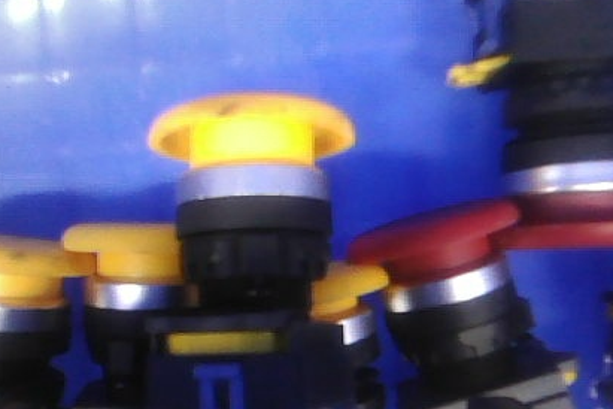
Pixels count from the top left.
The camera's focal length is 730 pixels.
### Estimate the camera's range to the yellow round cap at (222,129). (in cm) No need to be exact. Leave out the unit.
13

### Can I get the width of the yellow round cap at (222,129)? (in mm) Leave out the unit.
12

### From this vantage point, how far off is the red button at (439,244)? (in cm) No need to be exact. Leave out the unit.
15

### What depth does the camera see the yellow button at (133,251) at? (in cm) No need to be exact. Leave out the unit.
15

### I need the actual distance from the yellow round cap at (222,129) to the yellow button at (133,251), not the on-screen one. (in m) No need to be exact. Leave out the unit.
0.03

